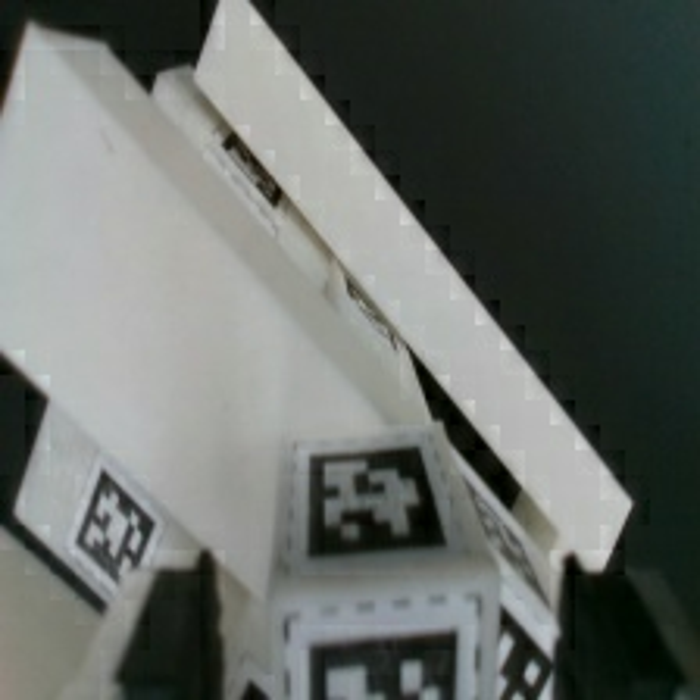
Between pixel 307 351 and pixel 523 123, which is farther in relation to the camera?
pixel 523 123

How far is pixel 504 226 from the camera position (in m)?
0.19

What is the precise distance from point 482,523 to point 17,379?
17.7 cm

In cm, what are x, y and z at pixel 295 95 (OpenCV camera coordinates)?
(-1.8, -4.2, 14.8)

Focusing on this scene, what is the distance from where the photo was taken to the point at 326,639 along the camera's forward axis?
6.6 centimetres

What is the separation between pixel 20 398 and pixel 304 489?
0.531 ft

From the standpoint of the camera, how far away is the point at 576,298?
198 millimetres

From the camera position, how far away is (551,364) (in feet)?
0.66

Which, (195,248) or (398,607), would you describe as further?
(195,248)

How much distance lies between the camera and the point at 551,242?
194 mm

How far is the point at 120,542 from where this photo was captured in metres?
0.17

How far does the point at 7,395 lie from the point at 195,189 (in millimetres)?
147

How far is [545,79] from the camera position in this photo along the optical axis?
18.5cm

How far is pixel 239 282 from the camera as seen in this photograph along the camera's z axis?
88 millimetres

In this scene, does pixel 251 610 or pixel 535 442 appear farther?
pixel 535 442

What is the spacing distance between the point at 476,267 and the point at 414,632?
0.14 metres

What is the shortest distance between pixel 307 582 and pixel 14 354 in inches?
2.35

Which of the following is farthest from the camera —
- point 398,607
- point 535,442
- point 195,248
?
point 535,442

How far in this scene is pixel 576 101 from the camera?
0.19 meters

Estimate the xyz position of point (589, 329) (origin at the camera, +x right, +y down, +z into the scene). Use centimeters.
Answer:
(9.4, -0.3, 20.0)

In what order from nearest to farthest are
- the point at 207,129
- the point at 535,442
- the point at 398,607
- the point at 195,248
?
the point at 398,607
the point at 195,248
the point at 207,129
the point at 535,442

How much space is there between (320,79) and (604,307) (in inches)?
4.86

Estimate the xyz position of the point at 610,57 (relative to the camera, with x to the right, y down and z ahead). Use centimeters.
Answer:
(9.6, -6.0, 18.6)
